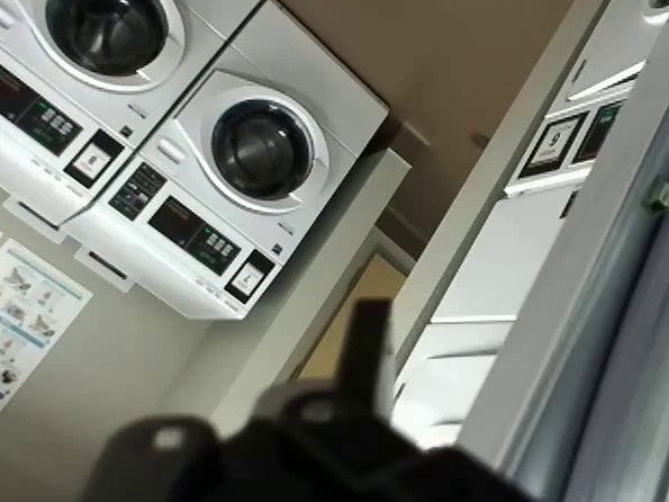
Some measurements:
<question>Who's closer to the camera, the spot at pixel (45, 92) or the spot at pixel (518, 170)?
A) the spot at pixel (518, 170) B) the spot at pixel (45, 92)</question>
<answer>A</answer>
<question>What's the camera depth reading for the spot at pixel (63, 216)?
A) 4.03 m B) 6.98 m</question>
<answer>A</answer>
<question>The spot at pixel (98, 30) farther than the spot at pixel (611, 57) by?
A) 2.28 m B) 1.05 m</question>
<answer>A</answer>
